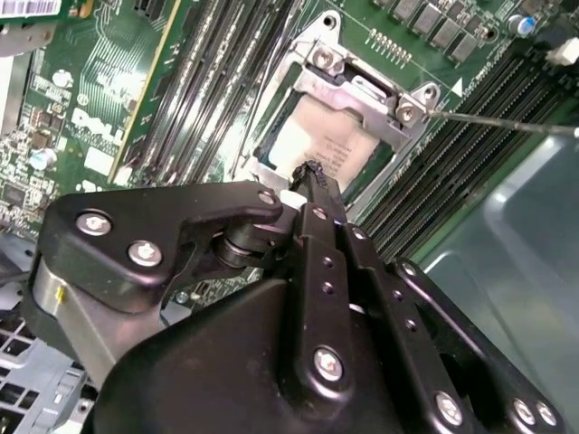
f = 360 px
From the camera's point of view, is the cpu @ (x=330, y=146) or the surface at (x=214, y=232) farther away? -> The cpu @ (x=330, y=146), by depth.
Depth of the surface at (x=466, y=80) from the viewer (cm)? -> Somewhere near 16.3 cm.
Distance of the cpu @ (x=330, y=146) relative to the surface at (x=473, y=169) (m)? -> About 0.076 m.
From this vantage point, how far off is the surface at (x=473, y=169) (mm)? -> 183 mm from the camera.
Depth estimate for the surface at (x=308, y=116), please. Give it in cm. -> About 16.6 cm.
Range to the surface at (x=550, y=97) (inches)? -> The camera is 6.4 in from the surface at (x=550, y=97).
